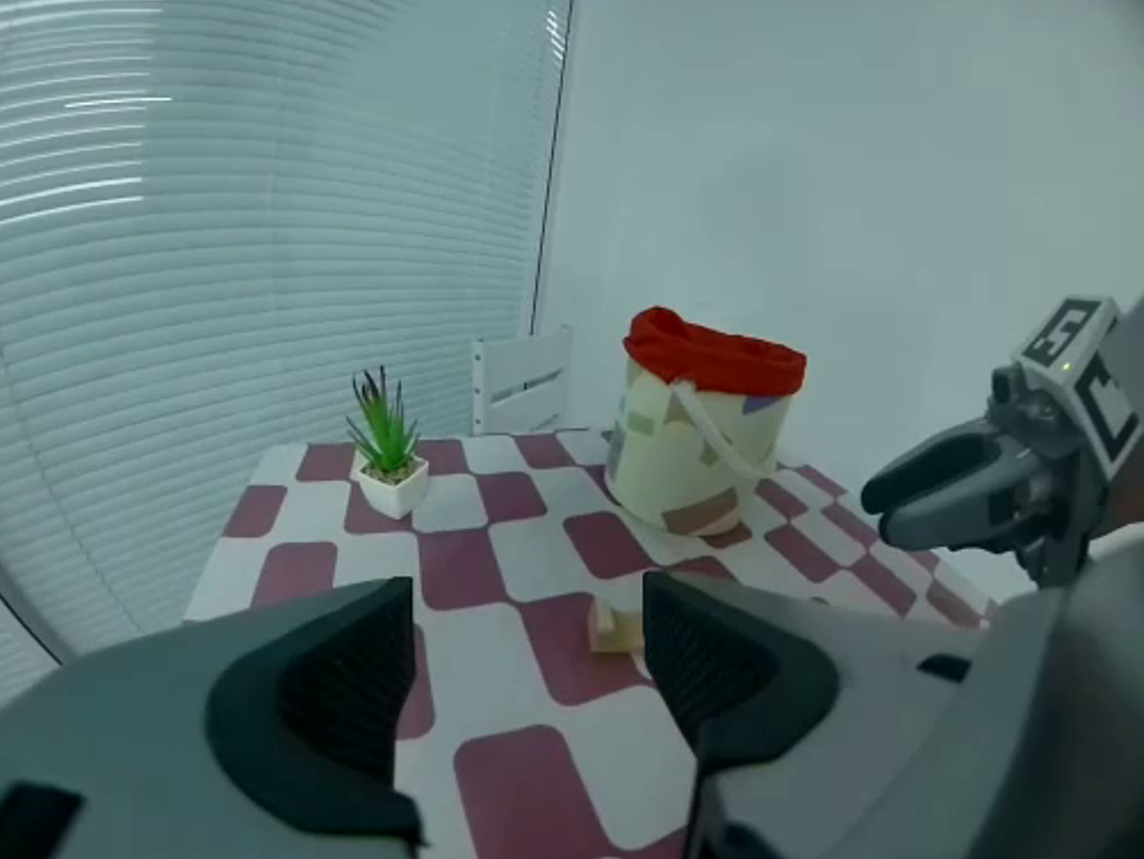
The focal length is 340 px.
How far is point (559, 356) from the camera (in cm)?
90.2
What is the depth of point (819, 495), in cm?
42.2
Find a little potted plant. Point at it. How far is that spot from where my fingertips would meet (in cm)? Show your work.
Where the fingertips would meet: at (559, 574), depth ~ 11.0 cm
Little potted plant: at (388, 470), depth ~ 30.6 cm
Forward = object depth - fingertip depth = 30.6 - 11.0 = 19.6 cm
Right of the fingertips ~ -14.6 cm
Down from the fingertips ~ -0.3 cm
Total distance = sqrt(forward**2 + right**2 + down**2) = sqrt(19.6**2 + (-14.6)**2 + (-0.3)**2) = 24.4 cm
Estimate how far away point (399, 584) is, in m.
0.085
